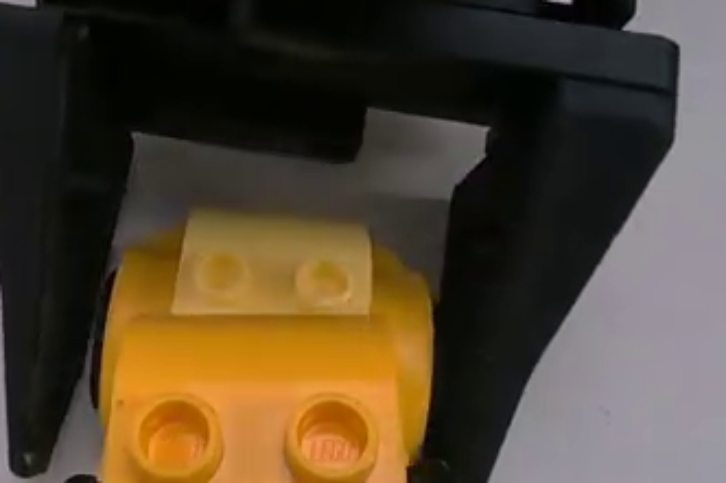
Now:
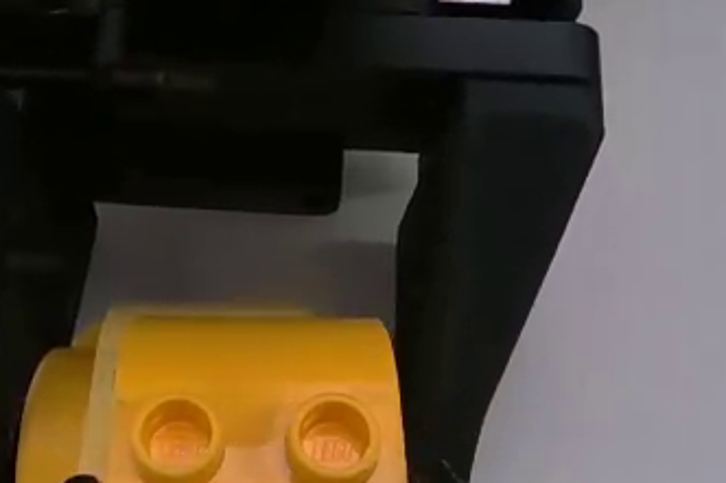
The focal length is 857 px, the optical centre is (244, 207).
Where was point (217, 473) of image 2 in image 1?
moved
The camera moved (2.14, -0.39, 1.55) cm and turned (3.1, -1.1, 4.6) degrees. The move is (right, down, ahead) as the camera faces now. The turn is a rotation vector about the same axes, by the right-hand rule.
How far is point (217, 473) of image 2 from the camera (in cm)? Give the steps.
In image 1: it moved, so can't triangulate
Estimated depth ≈ 8.9 cm
